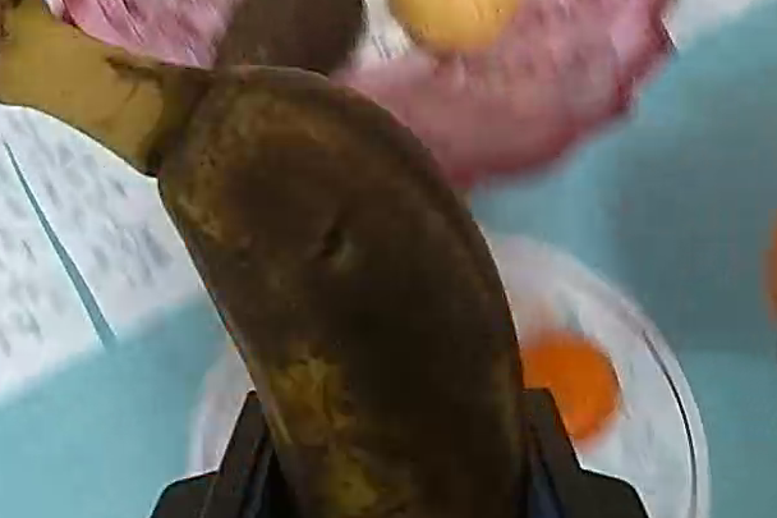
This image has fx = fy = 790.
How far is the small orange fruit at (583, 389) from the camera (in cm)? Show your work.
Actual size ≈ 4.1 cm
Edges: (539, 336), (609, 421)
Size in the image = √((609 − 539)² + (421 − 336)²) = 110 px
Distance = focal length × actual size / size in the image = 790 × 4.1 / 110 = 29.4 cm
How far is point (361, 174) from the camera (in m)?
0.092
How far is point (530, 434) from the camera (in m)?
0.106
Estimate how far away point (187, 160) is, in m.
0.088
